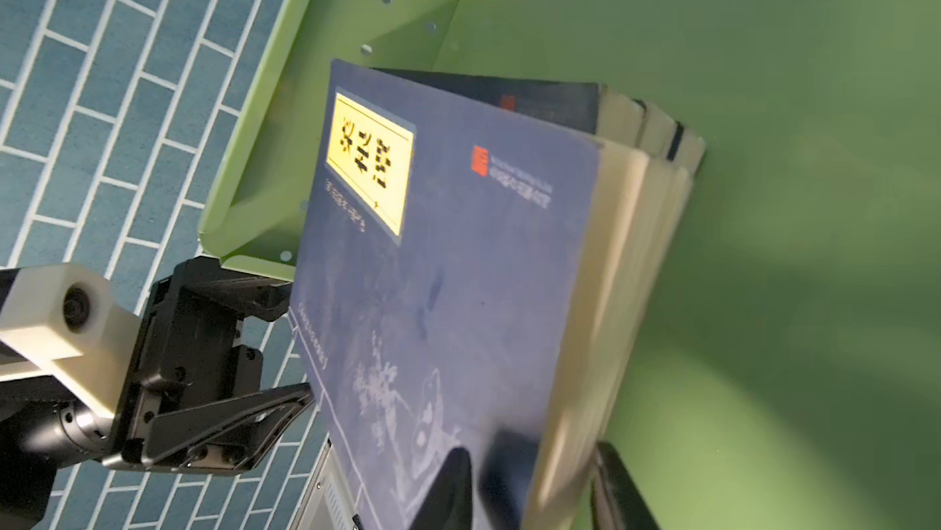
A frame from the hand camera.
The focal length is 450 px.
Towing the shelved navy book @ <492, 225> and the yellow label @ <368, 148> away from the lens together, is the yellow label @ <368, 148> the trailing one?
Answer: no
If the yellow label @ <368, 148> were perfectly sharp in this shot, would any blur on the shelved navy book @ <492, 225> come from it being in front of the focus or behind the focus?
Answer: in front of the focus
